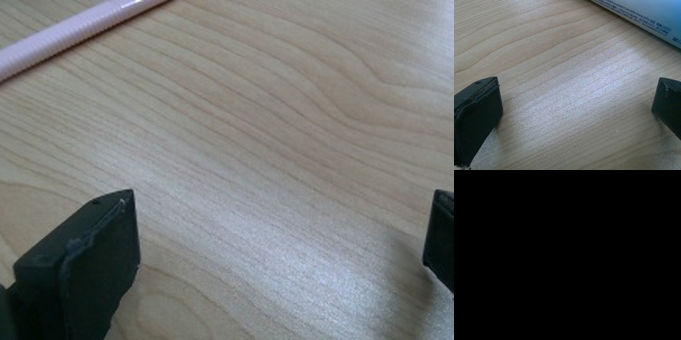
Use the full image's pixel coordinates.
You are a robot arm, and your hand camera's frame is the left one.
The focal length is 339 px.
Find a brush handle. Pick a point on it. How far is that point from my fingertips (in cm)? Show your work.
Where the fingertips would meet: at (278, 205), depth: about 11.2 cm
Brush handle: at (39, 51), depth: about 14.4 cm
Forward = object depth - fingertip depth = 14.4 - 11.2 = 3.2 cm
Right of the fingertips: about -10.0 cm
Down from the fingertips: about -6.4 cm
Straight-line distance = sqrt(forward^2 + right^2 + down^2) = sqrt(3.2^2 + (-10.0)^2 + (-6.4)^2) = 12.3 cm
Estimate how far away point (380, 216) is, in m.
0.112
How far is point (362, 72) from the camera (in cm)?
14.3
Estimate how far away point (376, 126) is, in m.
0.129
